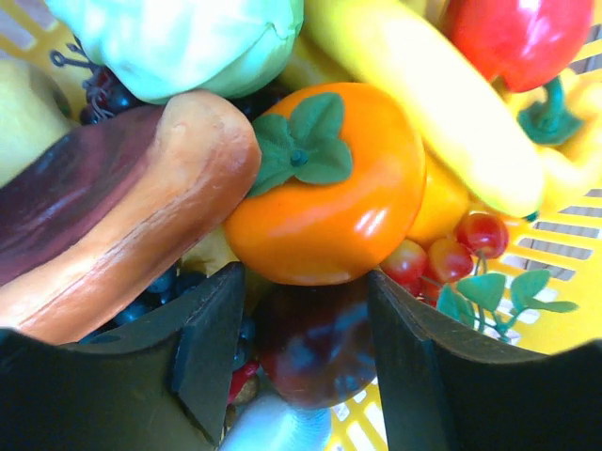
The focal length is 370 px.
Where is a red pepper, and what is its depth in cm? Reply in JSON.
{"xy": [521, 41], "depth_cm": 14.1}
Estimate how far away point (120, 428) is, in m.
0.06
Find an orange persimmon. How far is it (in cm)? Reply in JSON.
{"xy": [324, 229], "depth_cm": 12.1}
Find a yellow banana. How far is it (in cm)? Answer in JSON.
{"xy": [383, 42], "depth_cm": 14.2}
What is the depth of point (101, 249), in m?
0.11
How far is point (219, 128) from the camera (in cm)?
11.9
